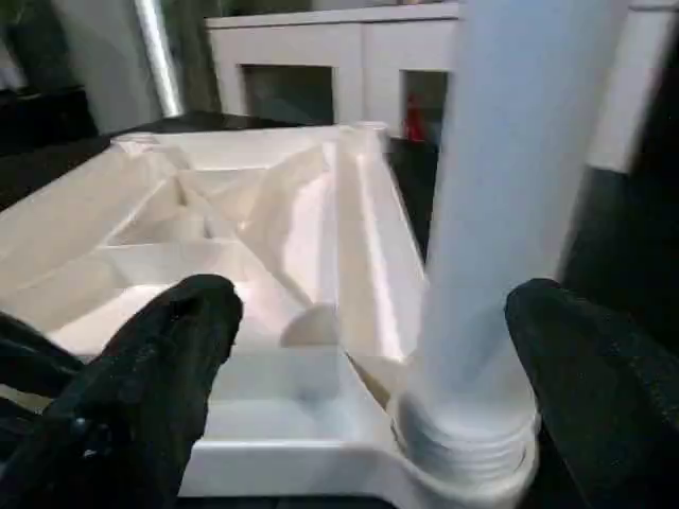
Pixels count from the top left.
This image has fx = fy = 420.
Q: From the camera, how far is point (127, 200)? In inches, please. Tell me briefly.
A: Point (127, 200) appears at a camera distance of 17.4 in.
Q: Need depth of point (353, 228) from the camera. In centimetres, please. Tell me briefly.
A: Seen from the camera, point (353, 228) lies at a depth of 35.8 cm.
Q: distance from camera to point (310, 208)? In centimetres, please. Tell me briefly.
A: From the lens, point (310, 208) is about 43.0 cm away.
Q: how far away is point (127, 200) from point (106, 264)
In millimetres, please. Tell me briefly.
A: In the real scene, point (106, 264) and point (127, 200) are separated by 157 mm, point to point.
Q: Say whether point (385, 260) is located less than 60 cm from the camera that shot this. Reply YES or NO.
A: YES
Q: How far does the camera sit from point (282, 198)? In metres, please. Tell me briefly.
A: Relative to the camera, point (282, 198) sits at a depth of 0.451 m.
